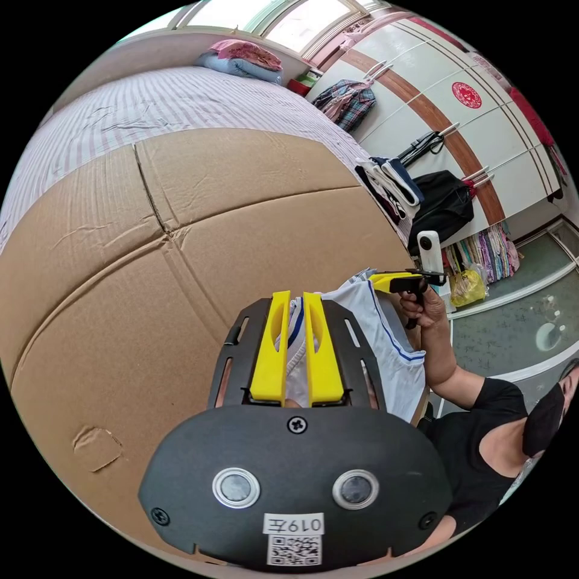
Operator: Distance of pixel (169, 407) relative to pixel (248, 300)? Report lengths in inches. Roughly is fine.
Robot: 9 in.
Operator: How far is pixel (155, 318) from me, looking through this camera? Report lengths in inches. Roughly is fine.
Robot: 8 in.
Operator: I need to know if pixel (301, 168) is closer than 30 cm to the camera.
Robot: No.
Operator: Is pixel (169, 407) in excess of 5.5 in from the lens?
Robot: Yes.
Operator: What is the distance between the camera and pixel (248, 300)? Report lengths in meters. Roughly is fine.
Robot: 0.30 m.
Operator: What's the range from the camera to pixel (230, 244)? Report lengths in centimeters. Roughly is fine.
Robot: 31 cm.
